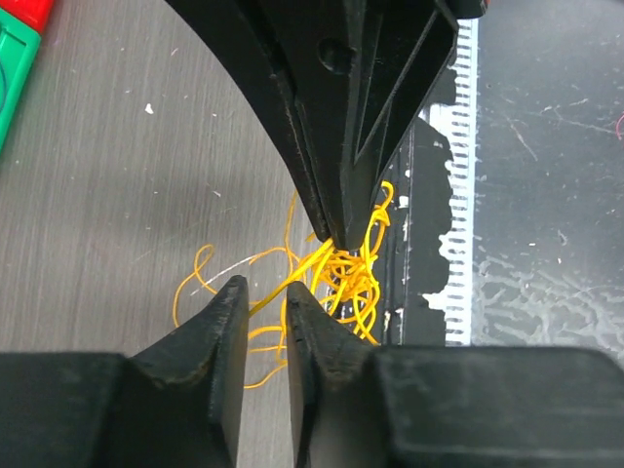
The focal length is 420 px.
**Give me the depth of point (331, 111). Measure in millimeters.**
roughly 108 millimeters

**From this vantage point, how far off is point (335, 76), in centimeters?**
roughly 9.8 centimeters

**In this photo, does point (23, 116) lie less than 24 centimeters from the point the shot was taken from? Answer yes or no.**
no

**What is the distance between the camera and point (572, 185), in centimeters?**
roughly 46.2 centimeters

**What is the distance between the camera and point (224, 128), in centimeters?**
roughly 40.7 centimeters

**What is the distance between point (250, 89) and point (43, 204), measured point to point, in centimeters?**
roughly 34.3 centimeters

